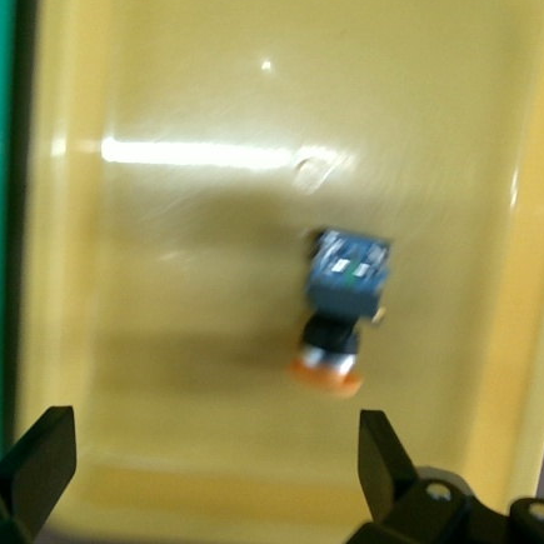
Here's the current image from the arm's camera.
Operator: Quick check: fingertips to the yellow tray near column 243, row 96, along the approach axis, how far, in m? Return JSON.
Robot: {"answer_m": 0.100}
